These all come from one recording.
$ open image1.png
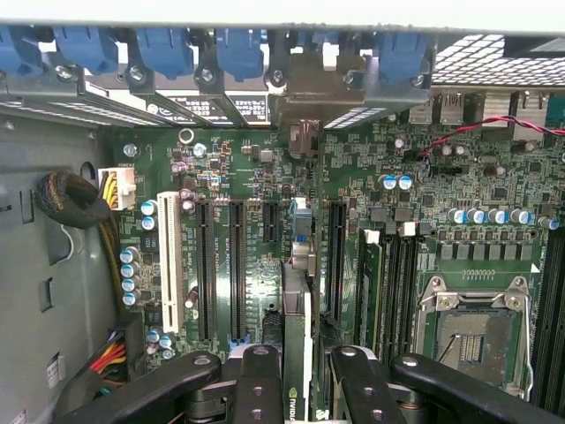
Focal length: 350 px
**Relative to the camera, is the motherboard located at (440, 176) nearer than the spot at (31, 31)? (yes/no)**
No

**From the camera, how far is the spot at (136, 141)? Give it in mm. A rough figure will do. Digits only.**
207

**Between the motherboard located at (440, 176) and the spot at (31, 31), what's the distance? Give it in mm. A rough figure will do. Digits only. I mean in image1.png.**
207

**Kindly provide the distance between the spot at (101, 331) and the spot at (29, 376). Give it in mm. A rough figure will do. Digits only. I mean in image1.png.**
58

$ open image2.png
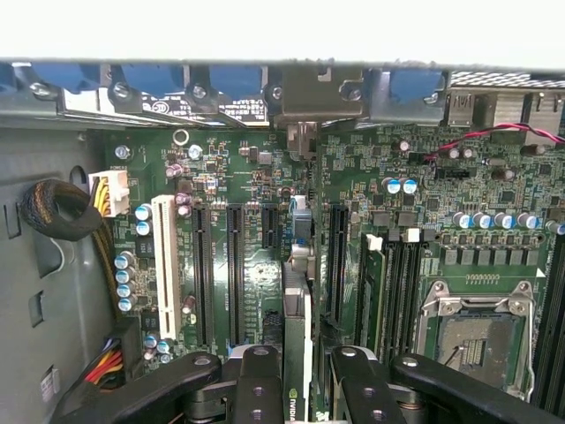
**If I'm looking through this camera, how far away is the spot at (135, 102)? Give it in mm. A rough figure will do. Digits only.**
91

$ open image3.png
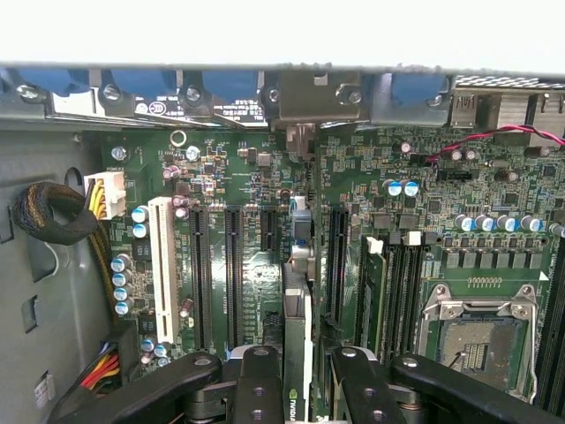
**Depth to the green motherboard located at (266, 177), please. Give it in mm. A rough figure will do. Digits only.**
200

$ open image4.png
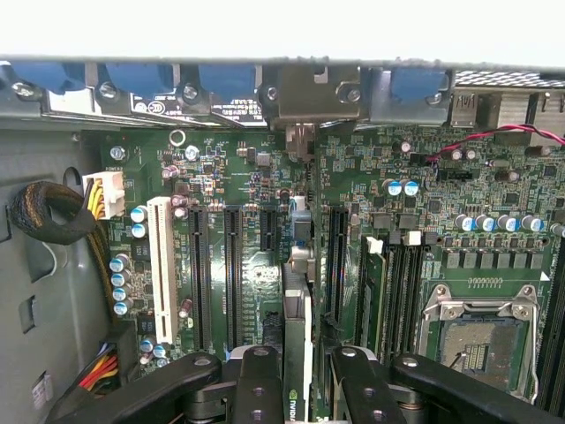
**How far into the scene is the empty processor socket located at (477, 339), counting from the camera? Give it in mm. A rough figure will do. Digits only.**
222

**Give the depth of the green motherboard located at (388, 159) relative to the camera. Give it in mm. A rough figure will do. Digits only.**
199

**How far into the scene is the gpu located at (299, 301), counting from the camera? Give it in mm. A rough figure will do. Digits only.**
134

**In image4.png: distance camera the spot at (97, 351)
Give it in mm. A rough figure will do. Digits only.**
207

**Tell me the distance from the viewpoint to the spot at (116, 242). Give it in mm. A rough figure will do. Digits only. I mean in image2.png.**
208

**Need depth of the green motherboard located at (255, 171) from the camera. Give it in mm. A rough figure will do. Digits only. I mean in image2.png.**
203

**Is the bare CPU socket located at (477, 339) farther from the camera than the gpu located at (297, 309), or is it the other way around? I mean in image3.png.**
bare CPU socket

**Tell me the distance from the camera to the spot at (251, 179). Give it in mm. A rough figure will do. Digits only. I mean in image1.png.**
213

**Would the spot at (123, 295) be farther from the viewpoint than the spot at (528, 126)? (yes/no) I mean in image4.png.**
Yes

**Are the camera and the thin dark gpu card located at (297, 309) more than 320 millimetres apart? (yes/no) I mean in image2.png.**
No

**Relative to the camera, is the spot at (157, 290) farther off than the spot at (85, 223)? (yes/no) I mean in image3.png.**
Yes

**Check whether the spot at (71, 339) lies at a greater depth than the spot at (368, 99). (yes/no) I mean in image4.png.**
Yes

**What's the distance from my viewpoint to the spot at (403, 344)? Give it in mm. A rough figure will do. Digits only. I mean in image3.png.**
223

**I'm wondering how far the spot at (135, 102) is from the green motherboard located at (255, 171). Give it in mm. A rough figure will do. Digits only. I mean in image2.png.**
115

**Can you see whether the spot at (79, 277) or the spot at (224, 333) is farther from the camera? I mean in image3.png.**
spot at (224, 333)

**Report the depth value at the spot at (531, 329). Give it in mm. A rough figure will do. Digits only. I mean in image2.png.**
227

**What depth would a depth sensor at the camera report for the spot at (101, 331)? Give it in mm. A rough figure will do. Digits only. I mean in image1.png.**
208

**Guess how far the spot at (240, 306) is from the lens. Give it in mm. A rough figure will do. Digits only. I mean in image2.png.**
218

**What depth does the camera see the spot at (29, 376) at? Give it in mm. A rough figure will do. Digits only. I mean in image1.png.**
150

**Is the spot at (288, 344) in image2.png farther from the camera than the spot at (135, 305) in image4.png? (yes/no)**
No

